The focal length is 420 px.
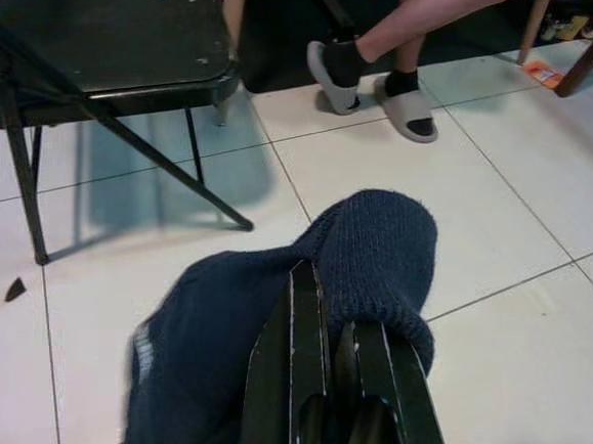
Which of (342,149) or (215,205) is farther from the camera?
(342,149)

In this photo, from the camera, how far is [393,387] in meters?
0.067

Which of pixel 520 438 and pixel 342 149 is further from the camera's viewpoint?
pixel 342 149

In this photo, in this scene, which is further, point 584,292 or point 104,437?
point 584,292

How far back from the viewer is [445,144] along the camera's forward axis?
44.19 inches

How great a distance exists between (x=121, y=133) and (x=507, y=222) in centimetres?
89.2

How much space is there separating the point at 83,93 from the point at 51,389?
53.1 centimetres

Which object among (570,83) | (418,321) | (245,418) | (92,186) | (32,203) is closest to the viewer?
(245,418)

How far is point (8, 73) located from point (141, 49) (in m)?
0.192

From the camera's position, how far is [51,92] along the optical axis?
0.524m

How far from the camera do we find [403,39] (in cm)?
92.0

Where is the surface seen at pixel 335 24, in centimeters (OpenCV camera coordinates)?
(10.7, -55.3, 113.7)

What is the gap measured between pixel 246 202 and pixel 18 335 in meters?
0.517

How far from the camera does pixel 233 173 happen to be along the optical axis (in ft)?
3.298

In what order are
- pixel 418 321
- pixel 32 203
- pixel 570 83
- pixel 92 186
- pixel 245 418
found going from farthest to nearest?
1. pixel 570 83
2. pixel 92 186
3. pixel 32 203
4. pixel 418 321
5. pixel 245 418

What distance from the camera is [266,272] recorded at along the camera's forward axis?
11.4 cm

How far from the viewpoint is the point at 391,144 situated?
110.5cm

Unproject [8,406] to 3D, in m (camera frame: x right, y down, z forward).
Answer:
(-0.500, 0.321, 0.716)

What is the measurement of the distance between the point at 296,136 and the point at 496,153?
1.812 ft

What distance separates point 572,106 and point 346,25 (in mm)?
752

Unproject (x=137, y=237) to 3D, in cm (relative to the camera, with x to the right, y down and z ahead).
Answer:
(-34.5, 3.5, 89.2)

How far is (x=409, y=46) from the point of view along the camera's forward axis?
3.365ft

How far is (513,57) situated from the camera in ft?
4.402
